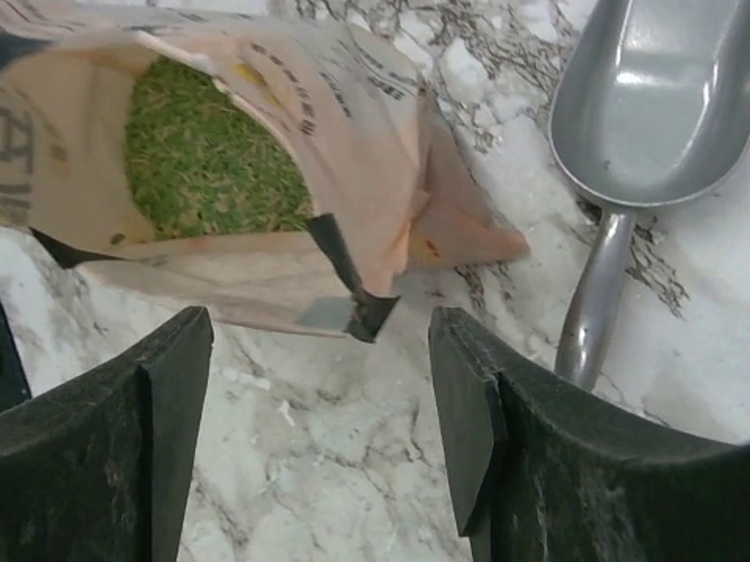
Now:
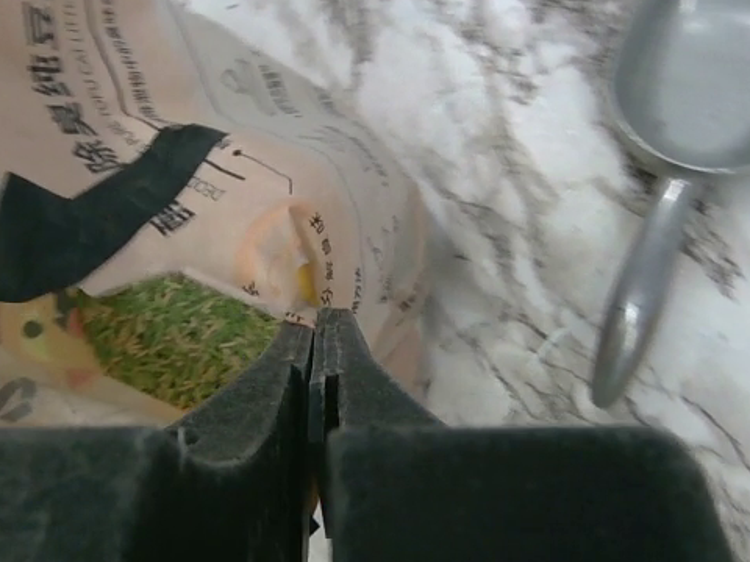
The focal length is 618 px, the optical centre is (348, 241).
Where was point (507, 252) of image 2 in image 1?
[478, 287]
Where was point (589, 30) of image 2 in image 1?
[538, 83]
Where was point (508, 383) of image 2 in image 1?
hidden
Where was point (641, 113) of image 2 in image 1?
[587, 155]
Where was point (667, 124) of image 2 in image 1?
[612, 162]
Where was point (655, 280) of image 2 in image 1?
[602, 305]
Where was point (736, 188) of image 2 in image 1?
[678, 218]
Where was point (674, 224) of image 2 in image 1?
[616, 254]
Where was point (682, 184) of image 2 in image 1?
[619, 216]
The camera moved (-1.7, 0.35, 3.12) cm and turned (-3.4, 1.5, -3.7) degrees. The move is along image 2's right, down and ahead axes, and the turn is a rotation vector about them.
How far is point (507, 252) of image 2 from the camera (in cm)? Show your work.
Same point in image 1: (478, 287)
Lens distortion: small
With the camera's turn undone = (478, 287) rotated by (3.4, -1.5, 3.7) degrees = (459, 258)
Shift in x = 459 - 507 = -48 px
Pixels from centre = 459 - 348 = 111 px
Depth = (focal length * move right - pixels from centre * move ahead) / shift = (618 * (-1.7) - 111 * 3.12) / (-48) = (-1050.6 - 346.32) / (-48) = -1396.92 / (-48) = 29.1 cm
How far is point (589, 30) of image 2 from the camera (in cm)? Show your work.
Same point in image 1: (538, 83)
Lens distortion: small
With the camera's turn undone = (538, 83) rotated by (3.4, -1.5, 3.7) degrees = (534, 57)
Shift in x = 534 - 589 = -55 px
Pixels from centre = 534 - 348 = 186 px
Depth = (focal length * move right - pixels from centre * move ahead) / shift = (618 * (-1.7) - 186 * 3.12) / (-55) = (-1050.6 - 580.32) / (-55) = -1630.92 / (-55) = 29.7 cm
